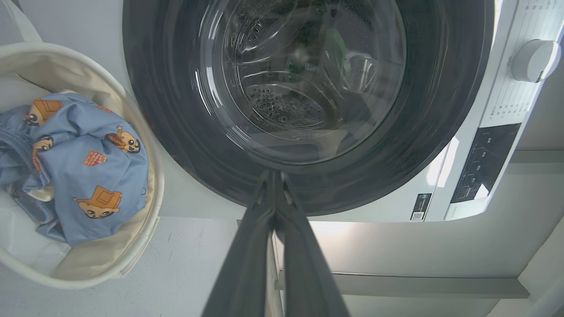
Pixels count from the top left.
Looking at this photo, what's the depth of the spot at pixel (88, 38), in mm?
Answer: 332
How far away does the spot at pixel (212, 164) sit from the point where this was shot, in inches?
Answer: 15.3
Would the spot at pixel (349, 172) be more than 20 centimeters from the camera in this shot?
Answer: yep
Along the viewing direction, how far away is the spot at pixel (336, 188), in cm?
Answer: 38.1
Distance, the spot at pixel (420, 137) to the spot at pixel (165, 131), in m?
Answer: 0.411
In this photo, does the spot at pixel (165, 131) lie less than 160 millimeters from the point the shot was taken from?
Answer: nope
